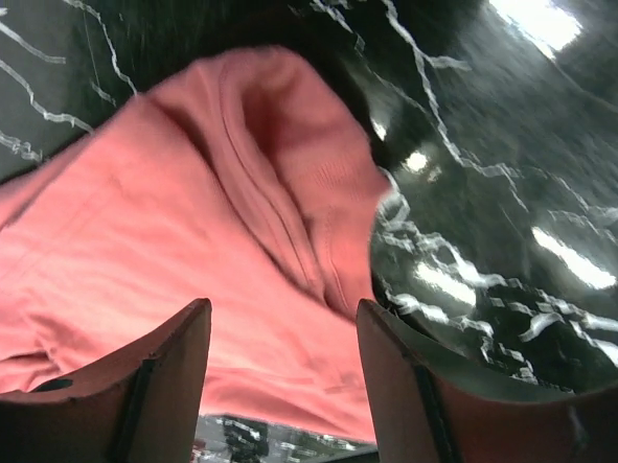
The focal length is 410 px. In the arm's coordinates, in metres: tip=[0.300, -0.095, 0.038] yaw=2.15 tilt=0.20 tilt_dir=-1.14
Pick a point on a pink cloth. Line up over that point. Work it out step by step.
Pink cloth: at (231, 188)
Spot straight below the gripper: (294, 259)
Offset right in the image ≈ -0.022 m
Offset up in the image ≈ 0.031 m
Image right, in the arm's axes = (cos(yaw), sin(yaw)) = (cos(2.15), sin(2.15)) = (-0.547, 0.837)
Image up, in the arm's axes = (-sin(yaw), cos(yaw)) = (-0.837, -0.547)
Move = offset right · image right + offset up · image up = -0.022 · (-0.547, 0.837) + 0.031 · (-0.837, -0.547) = (-0.014, -0.035) m
New position = tip + move = (0.300, -0.095) + (-0.014, -0.035) = (0.286, -0.130) m
Distance to move = √((-0.014)² + (-0.035)²) = 0.038 m
Lined up to begin with (within 0.02 m)? 0.038 ≥ 0.02, so no
